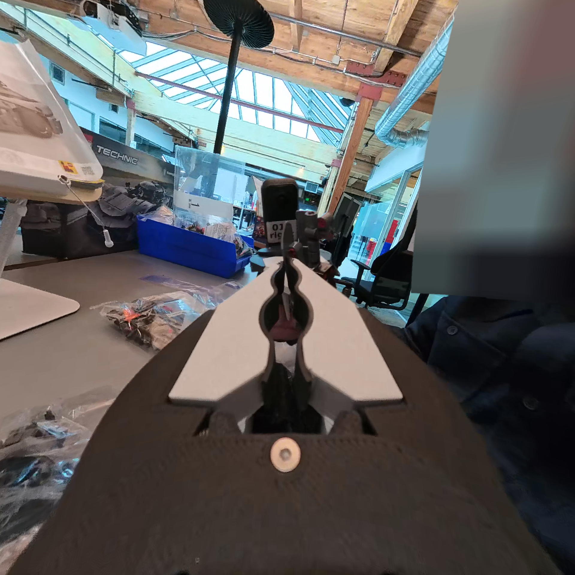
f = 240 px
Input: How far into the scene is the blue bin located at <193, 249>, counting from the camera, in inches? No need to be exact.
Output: 26 inches.
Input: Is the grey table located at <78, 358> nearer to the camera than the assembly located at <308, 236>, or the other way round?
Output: The assembly.
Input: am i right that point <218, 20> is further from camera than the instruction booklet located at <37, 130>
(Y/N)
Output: Y.
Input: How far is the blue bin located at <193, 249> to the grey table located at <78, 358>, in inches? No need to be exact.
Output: 17 inches.
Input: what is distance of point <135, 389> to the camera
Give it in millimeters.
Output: 66 millimeters.
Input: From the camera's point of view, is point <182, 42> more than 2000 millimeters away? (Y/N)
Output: Y.
